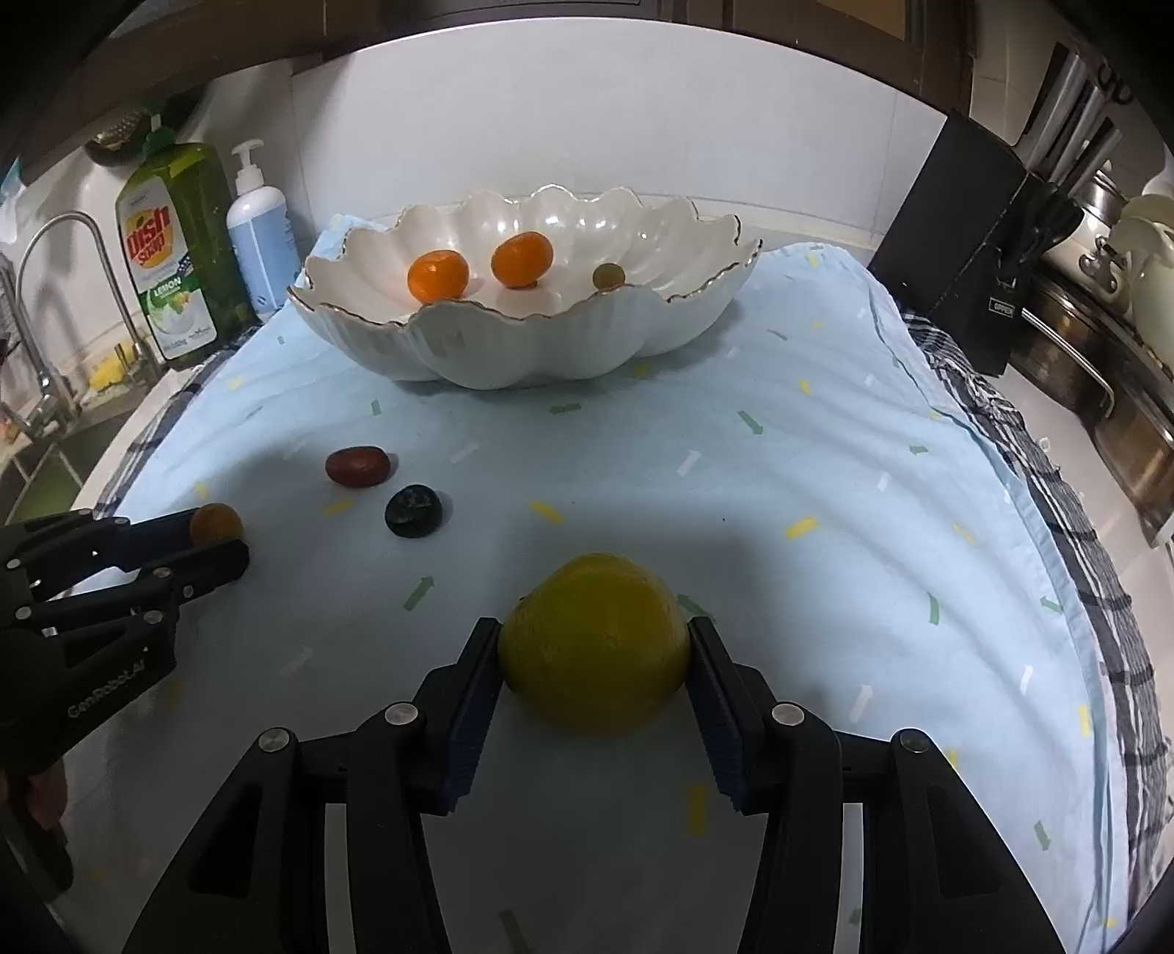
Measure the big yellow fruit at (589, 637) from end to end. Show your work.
Actual size ≈ 4.0 cm
Edges: (537, 586), (659, 707)
Size in pixels = √((659 − 537)² + (707 − 586)²) = 172 px
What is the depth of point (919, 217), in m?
0.27
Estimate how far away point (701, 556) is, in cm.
15.8
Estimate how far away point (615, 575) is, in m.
0.10
